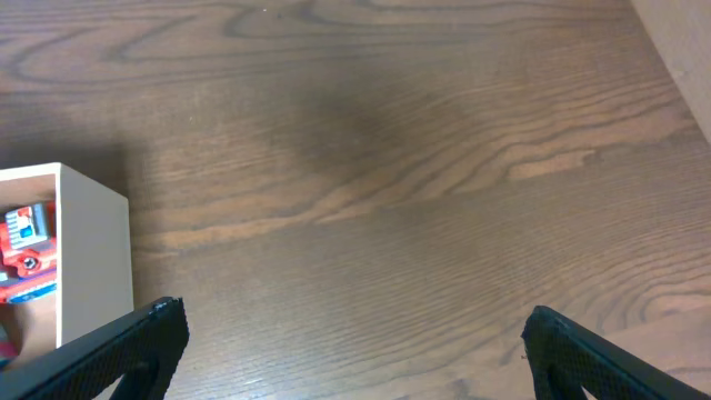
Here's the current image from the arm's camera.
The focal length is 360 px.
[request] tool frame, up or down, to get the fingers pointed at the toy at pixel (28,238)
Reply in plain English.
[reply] It's down in the gripper's frame.
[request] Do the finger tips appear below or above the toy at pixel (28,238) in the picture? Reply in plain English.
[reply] In the picture, the finger tips are below the toy at pixel (28,238).
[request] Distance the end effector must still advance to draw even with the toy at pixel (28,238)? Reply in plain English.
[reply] 6.2 in more.
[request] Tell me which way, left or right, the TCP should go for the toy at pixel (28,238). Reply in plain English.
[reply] It's left for the toy at pixel (28,238).
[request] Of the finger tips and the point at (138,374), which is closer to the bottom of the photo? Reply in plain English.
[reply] The point at (138,374) is nearer the bottom of the photo than the finger tips.
